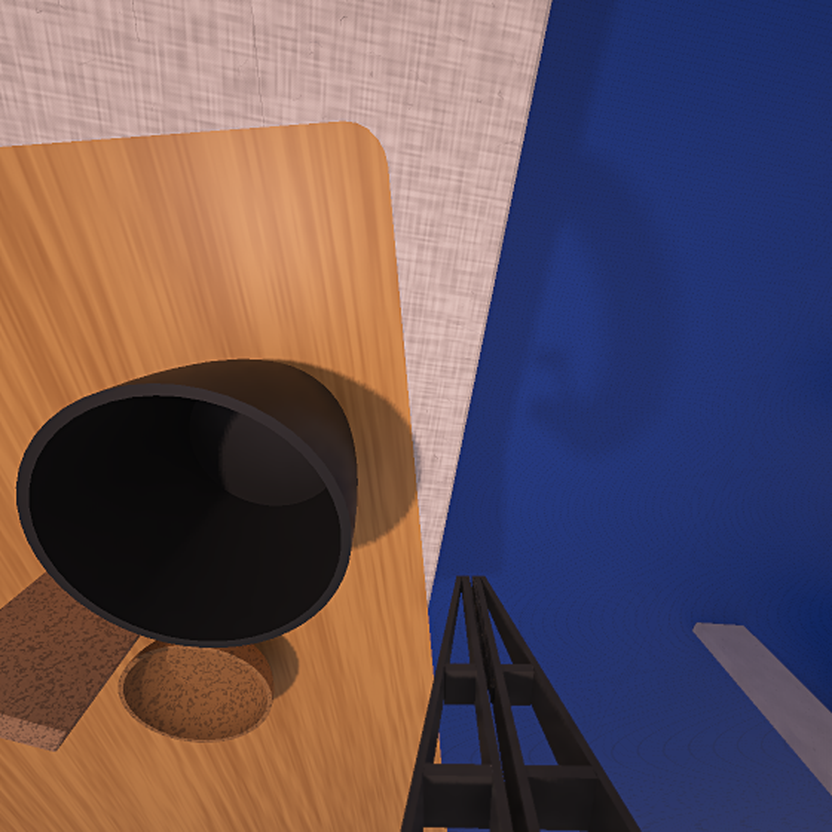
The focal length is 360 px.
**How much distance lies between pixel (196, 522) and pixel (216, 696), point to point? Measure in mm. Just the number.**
163

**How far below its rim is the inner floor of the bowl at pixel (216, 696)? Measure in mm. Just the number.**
21

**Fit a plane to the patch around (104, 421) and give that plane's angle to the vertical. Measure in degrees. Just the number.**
3

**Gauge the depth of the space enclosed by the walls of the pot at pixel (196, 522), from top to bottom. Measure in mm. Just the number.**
76

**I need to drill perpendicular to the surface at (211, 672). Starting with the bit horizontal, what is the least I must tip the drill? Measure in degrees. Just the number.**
90

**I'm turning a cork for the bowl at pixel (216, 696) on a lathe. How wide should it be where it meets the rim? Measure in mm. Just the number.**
85

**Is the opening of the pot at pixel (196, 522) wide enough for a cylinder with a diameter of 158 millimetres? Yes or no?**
No

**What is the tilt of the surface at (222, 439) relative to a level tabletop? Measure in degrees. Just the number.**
0

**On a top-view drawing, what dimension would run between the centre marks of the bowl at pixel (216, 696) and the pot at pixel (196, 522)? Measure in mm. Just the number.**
171

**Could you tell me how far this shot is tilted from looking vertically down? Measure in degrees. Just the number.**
21

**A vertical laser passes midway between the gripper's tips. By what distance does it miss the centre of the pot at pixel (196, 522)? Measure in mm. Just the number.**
90

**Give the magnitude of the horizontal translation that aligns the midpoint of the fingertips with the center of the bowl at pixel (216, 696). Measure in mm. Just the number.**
217

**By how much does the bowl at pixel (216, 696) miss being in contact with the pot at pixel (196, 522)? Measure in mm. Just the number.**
76

